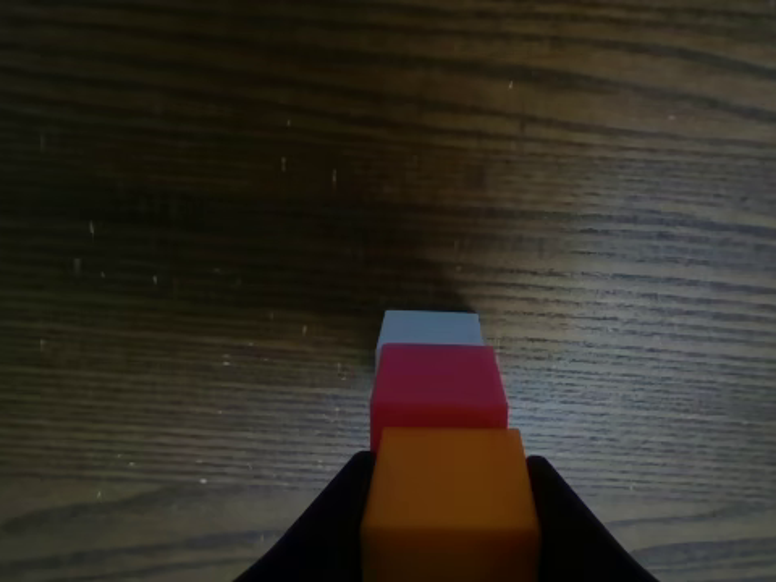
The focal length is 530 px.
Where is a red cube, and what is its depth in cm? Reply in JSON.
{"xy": [438, 380], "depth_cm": 10.5}
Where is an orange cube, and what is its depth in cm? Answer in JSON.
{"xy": [448, 524], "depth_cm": 7.6}
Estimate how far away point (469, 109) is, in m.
0.13
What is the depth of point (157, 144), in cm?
13.1
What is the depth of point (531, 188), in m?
0.14
